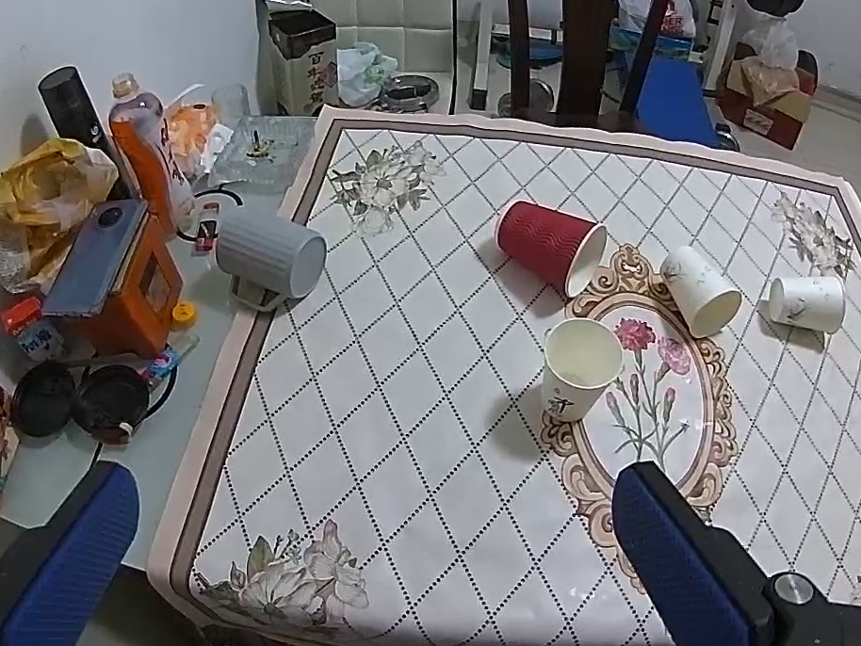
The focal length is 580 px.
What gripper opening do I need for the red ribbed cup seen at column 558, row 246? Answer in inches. Something like 3.1 inches.
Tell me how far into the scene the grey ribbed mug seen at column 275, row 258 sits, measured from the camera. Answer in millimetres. About 616 millimetres.
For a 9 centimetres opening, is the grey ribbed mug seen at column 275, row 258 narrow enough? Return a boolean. false
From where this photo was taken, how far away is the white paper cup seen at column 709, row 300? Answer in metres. Roughly 0.547 metres.
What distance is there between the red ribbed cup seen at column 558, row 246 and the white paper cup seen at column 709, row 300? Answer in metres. Roughly 0.181 metres.
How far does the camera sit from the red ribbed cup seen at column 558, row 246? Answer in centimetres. Depth: 60.0 centimetres.
